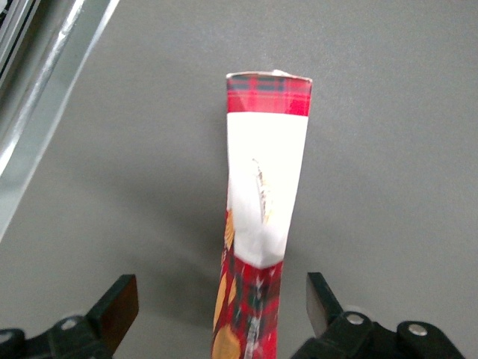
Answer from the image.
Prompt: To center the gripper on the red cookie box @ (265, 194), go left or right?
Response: Should be right.

